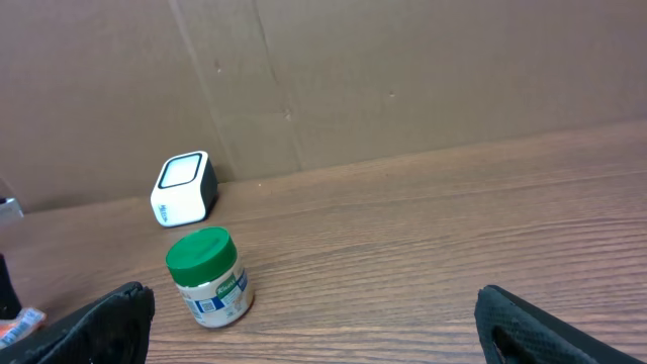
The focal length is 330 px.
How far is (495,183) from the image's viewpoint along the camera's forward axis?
0.46 meters

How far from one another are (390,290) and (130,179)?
65.7 centimetres

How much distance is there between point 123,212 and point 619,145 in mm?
877

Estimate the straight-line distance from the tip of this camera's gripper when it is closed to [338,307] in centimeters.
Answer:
25.0

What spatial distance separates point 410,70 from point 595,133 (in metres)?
0.31

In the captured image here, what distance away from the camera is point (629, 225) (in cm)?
33.3

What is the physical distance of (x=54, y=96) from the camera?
2.196 ft

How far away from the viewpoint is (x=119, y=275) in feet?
1.54

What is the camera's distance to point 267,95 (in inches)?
23.62

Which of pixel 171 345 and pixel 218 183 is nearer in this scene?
pixel 171 345

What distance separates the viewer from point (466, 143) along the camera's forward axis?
23.20 inches

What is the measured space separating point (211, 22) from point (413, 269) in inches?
19.81

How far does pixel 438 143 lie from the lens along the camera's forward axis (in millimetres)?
597

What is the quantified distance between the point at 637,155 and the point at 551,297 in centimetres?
30.8

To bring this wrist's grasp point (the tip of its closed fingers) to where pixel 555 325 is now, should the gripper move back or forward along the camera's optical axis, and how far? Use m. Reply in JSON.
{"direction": "back", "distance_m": 0.027}

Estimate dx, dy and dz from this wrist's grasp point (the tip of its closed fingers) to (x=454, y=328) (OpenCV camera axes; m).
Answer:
(0.114, 0.091, 0.183)

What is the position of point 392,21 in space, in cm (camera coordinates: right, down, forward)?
(11.4, -25.1, 51.6)

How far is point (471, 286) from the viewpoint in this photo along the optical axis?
0.31 m

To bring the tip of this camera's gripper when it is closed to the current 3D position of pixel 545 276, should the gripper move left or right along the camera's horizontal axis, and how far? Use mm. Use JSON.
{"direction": "right", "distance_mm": 209}

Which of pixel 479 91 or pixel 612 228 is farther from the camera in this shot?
pixel 479 91

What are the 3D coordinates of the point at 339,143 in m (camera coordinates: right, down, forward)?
(0.035, -0.071, 0.624)

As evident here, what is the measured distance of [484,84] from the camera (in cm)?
54.0

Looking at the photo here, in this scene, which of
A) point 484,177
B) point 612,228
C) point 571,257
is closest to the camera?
point 571,257

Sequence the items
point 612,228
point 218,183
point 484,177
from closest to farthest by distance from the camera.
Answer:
1. point 612,228
2. point 484,177
3. point 218,183

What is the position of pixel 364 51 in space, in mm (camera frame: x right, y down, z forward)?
(73, -214, 542)

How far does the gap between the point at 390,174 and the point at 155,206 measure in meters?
0.40
